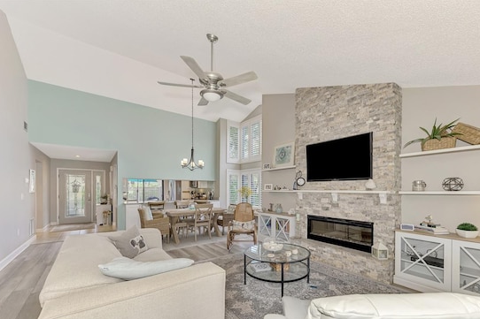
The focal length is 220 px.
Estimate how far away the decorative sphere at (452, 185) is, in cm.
268.7
